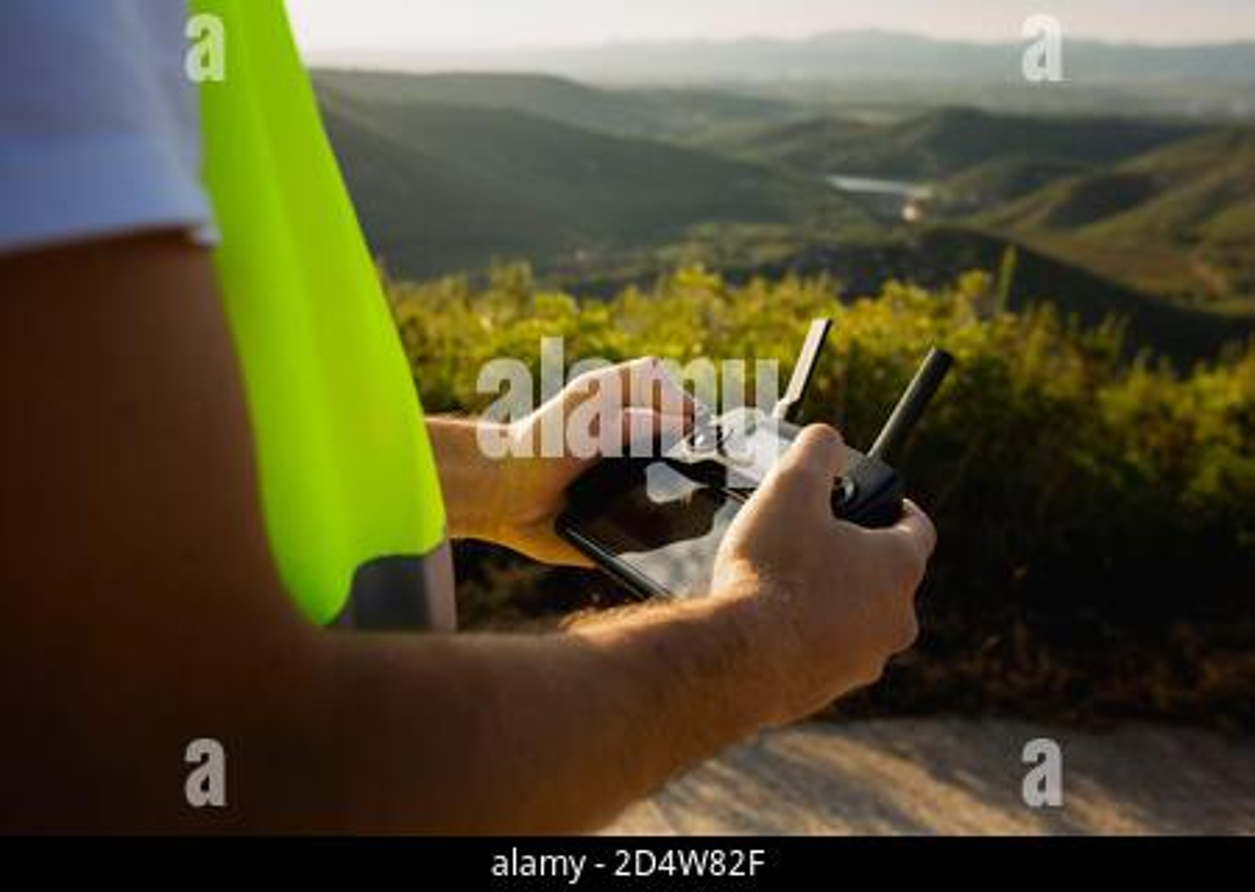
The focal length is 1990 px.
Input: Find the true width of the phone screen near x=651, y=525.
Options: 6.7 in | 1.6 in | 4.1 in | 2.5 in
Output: 2.5 in
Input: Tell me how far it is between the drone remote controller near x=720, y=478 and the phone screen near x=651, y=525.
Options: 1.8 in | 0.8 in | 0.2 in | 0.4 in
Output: 1.8 in
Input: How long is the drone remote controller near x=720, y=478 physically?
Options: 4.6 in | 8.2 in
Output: 8.2 in
